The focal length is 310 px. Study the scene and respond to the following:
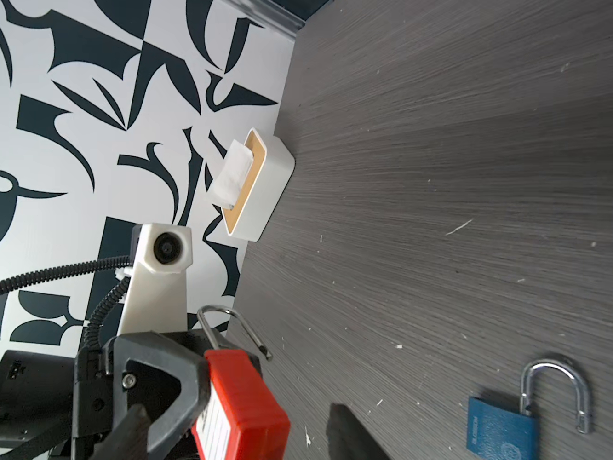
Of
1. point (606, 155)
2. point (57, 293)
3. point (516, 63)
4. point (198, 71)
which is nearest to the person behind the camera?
point (606, 155)

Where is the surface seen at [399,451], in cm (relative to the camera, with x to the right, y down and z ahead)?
(8.0, 18.8, 29.8)

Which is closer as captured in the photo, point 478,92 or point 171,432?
point 171,432

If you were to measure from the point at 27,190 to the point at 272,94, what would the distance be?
54.0 centimetres

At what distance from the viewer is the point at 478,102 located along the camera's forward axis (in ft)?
1.06

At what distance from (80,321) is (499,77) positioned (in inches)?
28.38

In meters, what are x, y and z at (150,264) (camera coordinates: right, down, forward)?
(-0.104, 0.021, 0.188)

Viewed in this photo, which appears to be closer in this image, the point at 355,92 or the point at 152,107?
the point at 355,92

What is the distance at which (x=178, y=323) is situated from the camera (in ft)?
0.66

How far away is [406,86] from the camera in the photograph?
39.5 centimetres

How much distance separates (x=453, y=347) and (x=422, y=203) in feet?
0.42

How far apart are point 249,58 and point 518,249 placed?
62.5 cm

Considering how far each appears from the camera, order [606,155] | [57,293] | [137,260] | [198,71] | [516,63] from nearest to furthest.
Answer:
1. [137,260]
2. [606,155]
3. [516,63]
4. [57,293]
5. [198,71]

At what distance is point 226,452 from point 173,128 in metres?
0.63

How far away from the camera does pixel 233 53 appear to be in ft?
2.18

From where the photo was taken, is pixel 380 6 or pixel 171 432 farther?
pixel 380 6

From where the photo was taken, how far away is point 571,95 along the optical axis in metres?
0.27

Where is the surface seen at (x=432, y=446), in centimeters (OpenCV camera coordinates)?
(10.0, 16.9, 27.9)

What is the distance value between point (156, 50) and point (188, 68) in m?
0.07

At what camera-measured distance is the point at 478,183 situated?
1.000ft

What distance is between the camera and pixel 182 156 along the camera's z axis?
0.63 metres

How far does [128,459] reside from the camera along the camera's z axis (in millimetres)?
66

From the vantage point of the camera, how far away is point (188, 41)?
60.9cm
